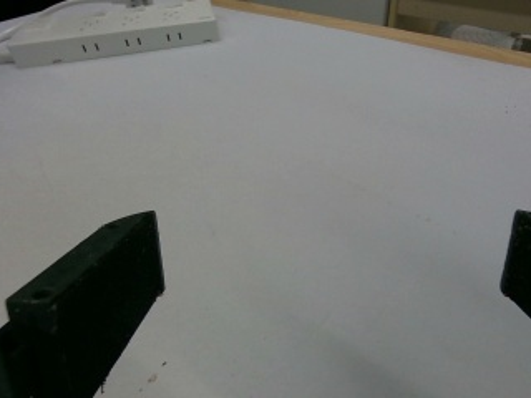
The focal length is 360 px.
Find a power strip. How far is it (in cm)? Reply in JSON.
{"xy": [158, 27], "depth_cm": 38.5}
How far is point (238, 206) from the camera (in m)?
0.211
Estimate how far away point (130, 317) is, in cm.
7.9
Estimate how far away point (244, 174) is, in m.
0.233
